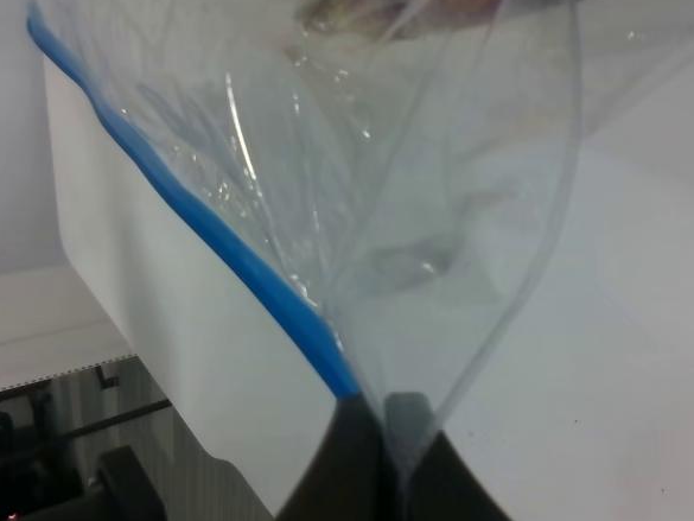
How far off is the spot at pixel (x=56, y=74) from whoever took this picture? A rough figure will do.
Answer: 27 inches.
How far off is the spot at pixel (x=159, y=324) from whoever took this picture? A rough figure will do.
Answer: 22 inches.
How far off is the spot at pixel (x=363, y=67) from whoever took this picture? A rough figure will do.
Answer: 12 inches.
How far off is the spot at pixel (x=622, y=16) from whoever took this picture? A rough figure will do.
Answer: 8 inches.
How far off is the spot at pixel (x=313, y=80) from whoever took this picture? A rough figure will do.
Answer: 13 inches.
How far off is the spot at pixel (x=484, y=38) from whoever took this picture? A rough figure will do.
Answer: 10 inches.
